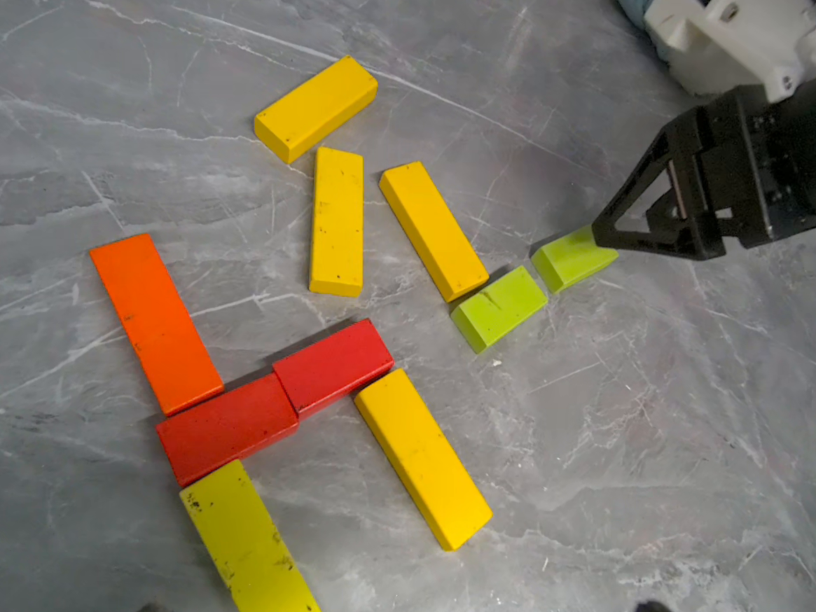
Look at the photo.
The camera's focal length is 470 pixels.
[request] What would a ruler say the orange bar at (155,323) is, lengthwise? A rough figure will do.
[reply] About 9 centimetres.
[request] What would a ruler say the amber bar at (420,457) is, lengthwise? A rough figure will do.
[reply] About 9 centimetres.
[request] what depth is the amber bar at (420,457) at
A rough figure will do.
[reply] About 25 centimetres.
[request] Judging by the image, how wide do you think the amber bar at (420,457) is? A rough figure will do.
[reply] About 3 centimetres.
[request] how far is it the amber bar at (420,457) to the lemon-yellow bar at (257,570)
A rough figure will do.
[reply] About 9 centimetres.
